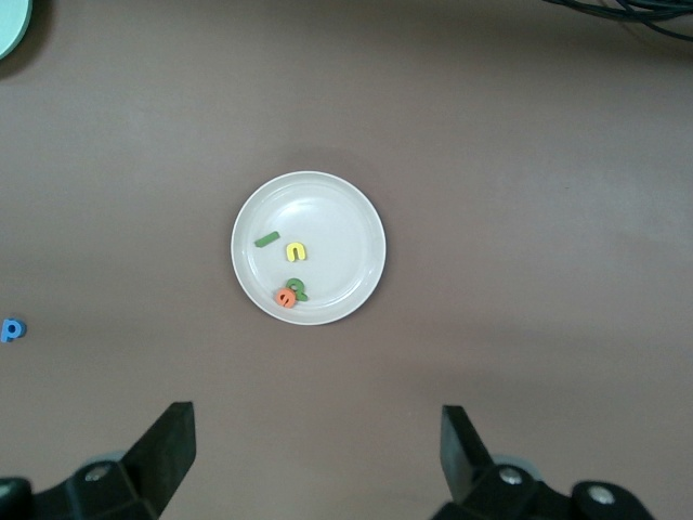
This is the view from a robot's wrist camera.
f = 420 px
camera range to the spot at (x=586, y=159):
0.550 metres
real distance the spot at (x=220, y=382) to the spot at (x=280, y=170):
0.305 metres
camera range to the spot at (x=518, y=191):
0.554 metres
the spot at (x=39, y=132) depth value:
0.546 metres
